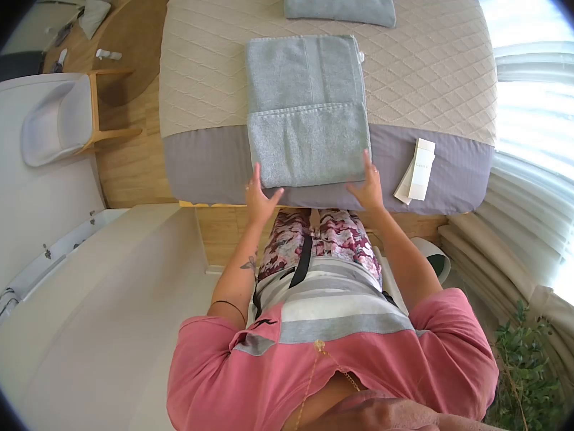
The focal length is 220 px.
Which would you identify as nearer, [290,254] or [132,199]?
[290,254]

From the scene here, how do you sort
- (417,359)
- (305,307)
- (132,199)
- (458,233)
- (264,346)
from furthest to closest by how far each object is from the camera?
(132,199)
(458,233)
(305,307)
(264,346)
(417,359)

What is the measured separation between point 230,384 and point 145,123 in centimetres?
154.1

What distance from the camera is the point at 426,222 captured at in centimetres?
120.9

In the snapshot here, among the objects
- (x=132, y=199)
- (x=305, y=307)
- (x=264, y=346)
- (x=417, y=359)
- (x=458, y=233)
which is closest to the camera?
(x=417, y=359)

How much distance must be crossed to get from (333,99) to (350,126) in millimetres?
87

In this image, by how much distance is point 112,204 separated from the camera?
1.346 metres

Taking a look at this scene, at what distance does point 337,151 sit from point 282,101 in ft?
0.644

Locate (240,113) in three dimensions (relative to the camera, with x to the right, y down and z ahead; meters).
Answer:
(-0.132, -0.286, 0.564)

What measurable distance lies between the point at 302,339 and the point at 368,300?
97mm

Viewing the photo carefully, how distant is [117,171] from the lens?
1263mm

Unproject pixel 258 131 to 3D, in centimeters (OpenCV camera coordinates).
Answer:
(-7.3, -21.2, 52.8)

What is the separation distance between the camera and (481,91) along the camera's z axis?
0.432 metres

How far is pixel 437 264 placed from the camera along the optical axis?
108.7 centimetres

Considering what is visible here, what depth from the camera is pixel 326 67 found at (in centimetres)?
48.7

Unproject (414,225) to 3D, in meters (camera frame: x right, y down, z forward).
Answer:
(0.824, 0.060, 1.263)

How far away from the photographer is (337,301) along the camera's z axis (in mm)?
267

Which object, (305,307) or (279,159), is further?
(279,159)

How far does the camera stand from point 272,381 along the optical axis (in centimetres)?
17.9

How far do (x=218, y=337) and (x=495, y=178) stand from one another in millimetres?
2549

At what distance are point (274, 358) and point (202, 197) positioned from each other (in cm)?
57.7

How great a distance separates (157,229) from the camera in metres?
0.933
